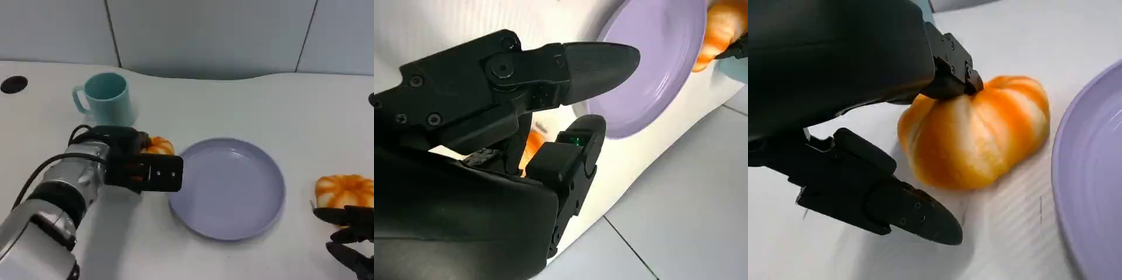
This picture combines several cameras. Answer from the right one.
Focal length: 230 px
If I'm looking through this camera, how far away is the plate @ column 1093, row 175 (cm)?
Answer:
Depth: 12.4 cm.
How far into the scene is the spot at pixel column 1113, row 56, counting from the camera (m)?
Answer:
It's roughly 0.182 m from the lens.
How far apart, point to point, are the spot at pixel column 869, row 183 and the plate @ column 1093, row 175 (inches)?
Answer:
It's about 4.6 in.
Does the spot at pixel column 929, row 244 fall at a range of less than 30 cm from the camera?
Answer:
Yep.
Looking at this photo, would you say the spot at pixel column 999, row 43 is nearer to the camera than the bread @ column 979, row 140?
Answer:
Nope.
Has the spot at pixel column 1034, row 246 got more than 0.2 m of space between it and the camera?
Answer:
Nope.
